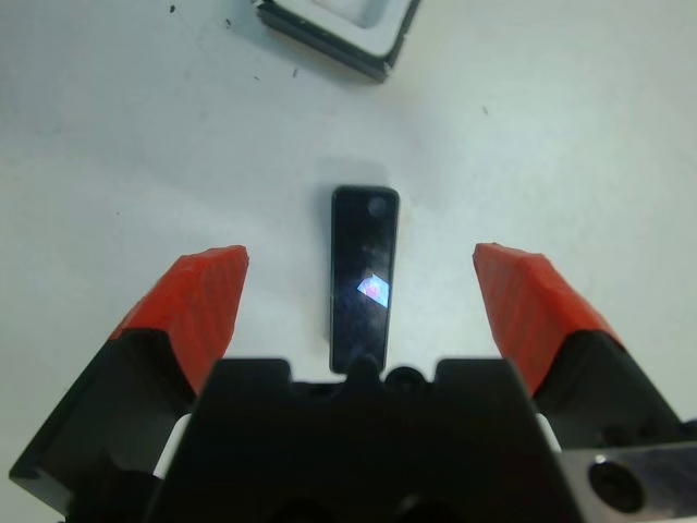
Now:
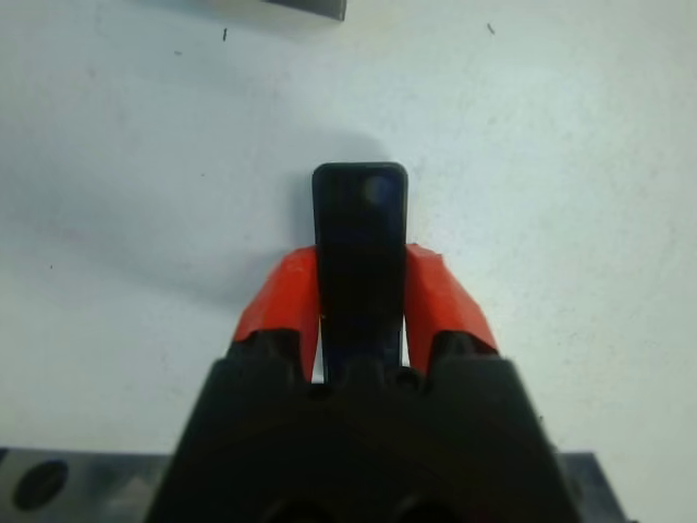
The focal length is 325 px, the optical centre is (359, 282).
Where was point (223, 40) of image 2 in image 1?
[293, 77]
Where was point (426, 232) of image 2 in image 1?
[411, 246]
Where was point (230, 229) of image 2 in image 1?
[265, 214]
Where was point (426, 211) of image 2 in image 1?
[414, 231]
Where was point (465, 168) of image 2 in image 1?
[448, 205]
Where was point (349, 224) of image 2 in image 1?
[356, 230]
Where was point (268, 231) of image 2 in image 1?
[294, 221]
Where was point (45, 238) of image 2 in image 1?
[116, 191]
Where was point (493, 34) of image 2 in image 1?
[487, 114]
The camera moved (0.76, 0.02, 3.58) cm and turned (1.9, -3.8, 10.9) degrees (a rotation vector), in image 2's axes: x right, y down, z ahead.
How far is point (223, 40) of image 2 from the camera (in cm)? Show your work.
Same point in image 1: (293, 77)
Lens distortion: small
With the camera's turn undone = (293, 77) rotated by (-1.9, 3.8, -10.9) degrees = (281, 108)
Parallax in y = 108 - 40 = 68 px
Pixels from centre = 108 - 282 = -174 px
Depth = (focal length · move down - pixels from centre · move ahead) / parallax = (325 · 0.02 - (-174) · 3.58) / 68 = (6.5 - (-622.92)) / 68 = 629.42 / 68 = 9.3 cm
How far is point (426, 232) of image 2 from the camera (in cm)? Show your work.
Same point in image 1: (411, 246)
Lens distortion: small
With the camera's turn undone = (411, 246) rotated by (-1.9, 3.8, -10.9) degrees = (426, 245)
Parallax in y = 245 - 232 = 13 px
Pixels from centre = 245 - 282 = -37 px
Depth = (focal length · move down - pixels from centre · move ahead) / parallax = (325 · 0.02 - (-37) · 3.58) / 13 = (6.5 - (-132.46)) / 13 = 138.96 / 13 = 10.7 cm
